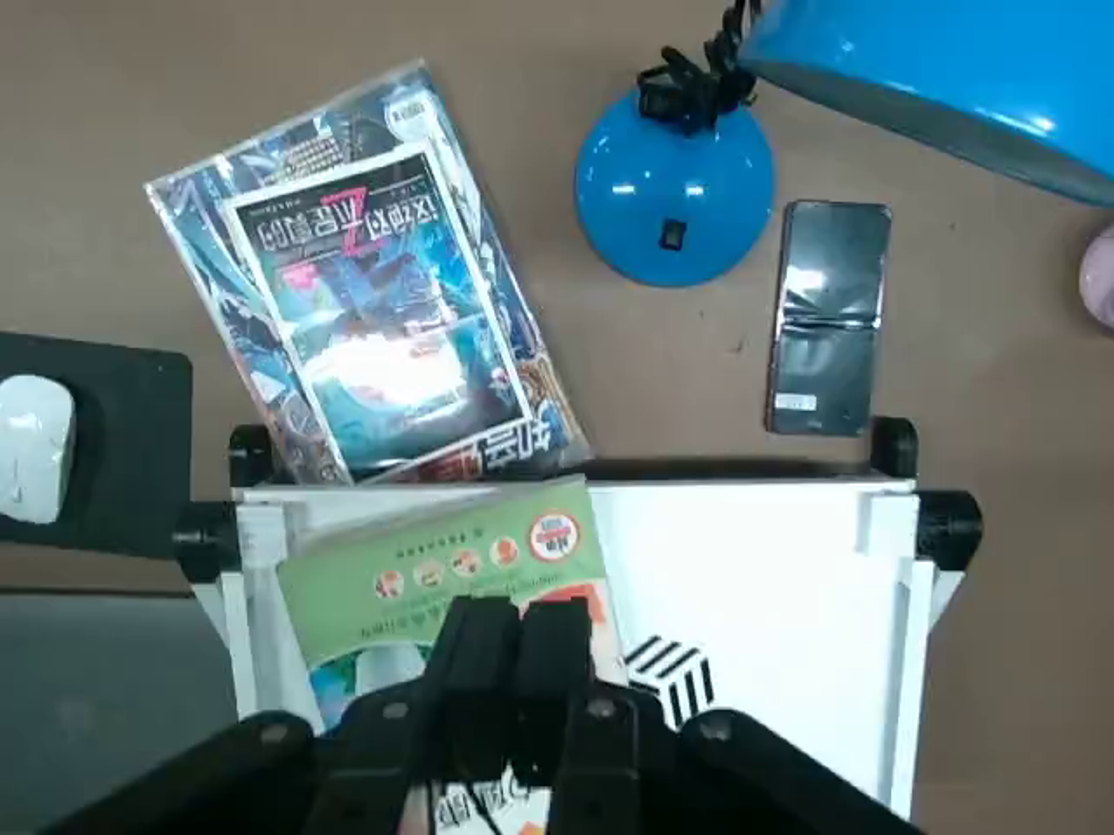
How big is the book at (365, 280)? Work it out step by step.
Real size ~ 20.7 cm
Edge pixels: (324, 172), (433, 458)
Size in the image = sqrt((433 - 324)**2 + (458 - 172)**2) = 306 px
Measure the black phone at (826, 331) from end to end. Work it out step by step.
Real size ~ 16.7 cm
Edge pixels: (816, 433), (839, 202)
Size in the image = sqrt((839 - 816)**2 + (433 - 202)**2) = 232 px
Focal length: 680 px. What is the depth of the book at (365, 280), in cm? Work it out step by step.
Distance from the camera = focal length * real size / size in the image = 680 * 20.7 / 306 = 46.0 cm
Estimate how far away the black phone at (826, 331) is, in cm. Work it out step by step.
Distance from the camera = focal length * real size / size in the image = 680 * 16.7 / 232 = 48.9 cm
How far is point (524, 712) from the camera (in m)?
0.110
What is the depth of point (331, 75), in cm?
46.2
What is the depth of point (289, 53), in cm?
45.9
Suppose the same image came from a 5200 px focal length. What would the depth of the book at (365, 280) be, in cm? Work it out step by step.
Distance from the camera = focal length * real size / size in the image = 5200 * 20.7 / 306 = 351.8 cm
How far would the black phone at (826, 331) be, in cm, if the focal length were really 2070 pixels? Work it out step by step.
Distance from the camera = focal length * real size / size in the image = 2070 * 16.7 / 232 = 149.0 cm
